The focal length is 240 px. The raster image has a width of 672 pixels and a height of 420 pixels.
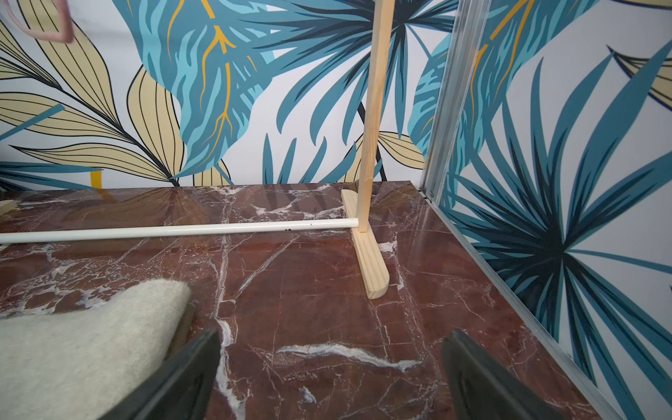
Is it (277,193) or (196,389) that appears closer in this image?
(196,389)

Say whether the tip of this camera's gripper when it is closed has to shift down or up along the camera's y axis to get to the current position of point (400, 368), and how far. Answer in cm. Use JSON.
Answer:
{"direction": "down", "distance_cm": 8.3}

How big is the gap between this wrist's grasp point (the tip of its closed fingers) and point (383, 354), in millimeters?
153

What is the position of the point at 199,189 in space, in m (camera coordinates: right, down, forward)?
(-0.258, -0.031, 0.465)

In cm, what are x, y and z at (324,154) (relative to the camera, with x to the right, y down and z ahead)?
(-1.1, -10.2, 49.1)

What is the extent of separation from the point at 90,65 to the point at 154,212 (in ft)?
0.799

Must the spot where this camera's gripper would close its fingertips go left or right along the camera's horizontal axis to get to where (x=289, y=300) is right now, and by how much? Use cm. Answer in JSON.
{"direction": "left", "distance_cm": 4.7}

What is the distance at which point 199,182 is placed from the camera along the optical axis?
0.488 meters

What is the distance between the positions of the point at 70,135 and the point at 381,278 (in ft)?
1.918

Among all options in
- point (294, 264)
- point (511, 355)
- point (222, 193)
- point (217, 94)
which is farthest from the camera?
point (222, 193)

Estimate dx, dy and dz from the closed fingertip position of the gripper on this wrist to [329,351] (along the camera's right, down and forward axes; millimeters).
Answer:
(-1, 75, 125)

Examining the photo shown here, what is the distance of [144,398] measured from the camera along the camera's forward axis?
6.2 centimetres

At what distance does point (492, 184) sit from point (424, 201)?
0.109 m

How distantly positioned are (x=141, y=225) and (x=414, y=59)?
1.736 ft

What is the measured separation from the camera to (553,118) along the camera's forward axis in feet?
0.894

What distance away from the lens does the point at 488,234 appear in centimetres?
38.5

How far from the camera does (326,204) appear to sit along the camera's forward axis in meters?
0.432

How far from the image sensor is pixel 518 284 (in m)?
0.331

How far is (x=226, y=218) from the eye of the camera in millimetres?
388

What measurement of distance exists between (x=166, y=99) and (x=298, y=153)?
0.247m

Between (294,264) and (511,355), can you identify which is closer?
(511,355)

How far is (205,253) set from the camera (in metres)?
0.322

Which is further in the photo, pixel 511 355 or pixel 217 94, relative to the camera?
pixel 217 94

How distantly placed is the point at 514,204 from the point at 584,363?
0.588 feet

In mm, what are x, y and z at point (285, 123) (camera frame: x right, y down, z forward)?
(-86, -151, 455)

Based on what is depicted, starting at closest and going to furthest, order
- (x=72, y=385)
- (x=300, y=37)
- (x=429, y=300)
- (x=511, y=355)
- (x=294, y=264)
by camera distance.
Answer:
(x=72, y=385) → (x=511, y=355) → (x=429, y=300) → (x=294, y=264) → (x=300, y=37)

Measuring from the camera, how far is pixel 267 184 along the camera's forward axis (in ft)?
1.607
